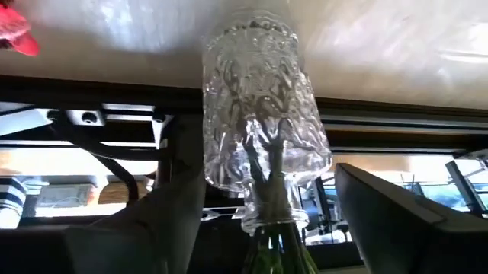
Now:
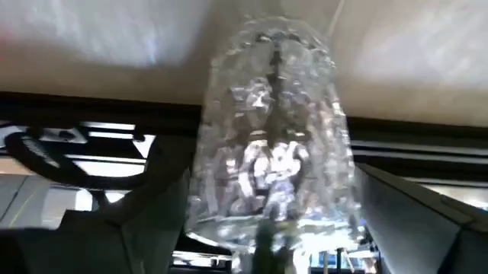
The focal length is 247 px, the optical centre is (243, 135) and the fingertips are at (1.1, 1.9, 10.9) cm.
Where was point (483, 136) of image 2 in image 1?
[413, 112]
